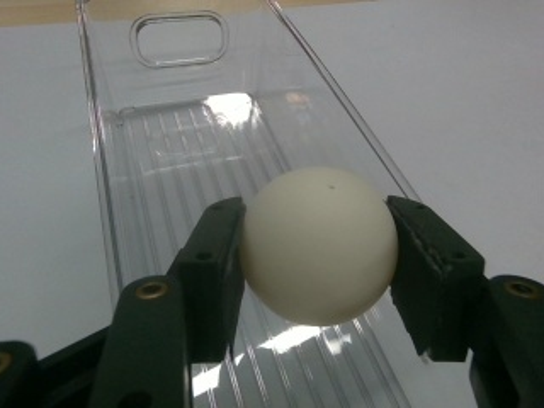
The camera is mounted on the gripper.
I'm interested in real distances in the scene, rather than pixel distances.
Question: The spot at pixel (313,147) to the spot at pixel (373,169), how far?
Answer: 1.6 in

Question: The spot at pixel (449,79) to the spot at pixel (398,72), how far?
Answer: 1.7 in

Question: The spot at pixel (420,157) to the spot at pixel (400,72), how far?
Answer: 3.8 in

Question: Does the spot at pixel (420,157) sit beyond the 20 in mark from the camera? (yes/no)
Answer: no

Question: Less than 20 in from the camera: is that where the spot at pixel (398,72) is? (yes/no)
Answer: yes

Question: What is the depth value of the spot at pixel (313,147)?
Answer: 9.2 in

Question: I'd like the distance from the camera to the spot at pixel (449,79).
Answer: 11.8 in

Question: Check which of the spot at pixel (373,169) and the spot at pixel (400,72) is farther from the camera.
Answer: the spot at pixel (400,72)

